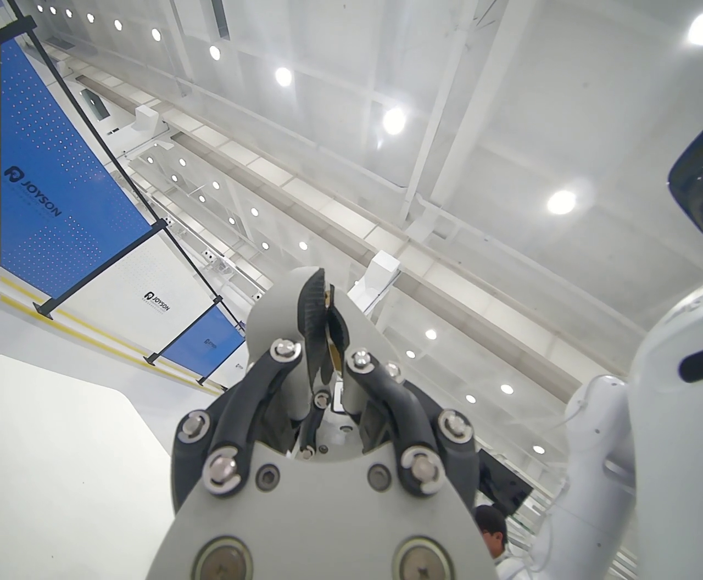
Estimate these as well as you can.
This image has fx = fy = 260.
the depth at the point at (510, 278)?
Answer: Around 418.0 cm.
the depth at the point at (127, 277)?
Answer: Around 205.4 cm.
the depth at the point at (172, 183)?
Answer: Around 736.5 cm.
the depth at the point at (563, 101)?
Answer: Around 230.8 cm.
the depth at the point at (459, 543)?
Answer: Around 5.4 cm.
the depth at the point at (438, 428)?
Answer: Around 8.0 cm.
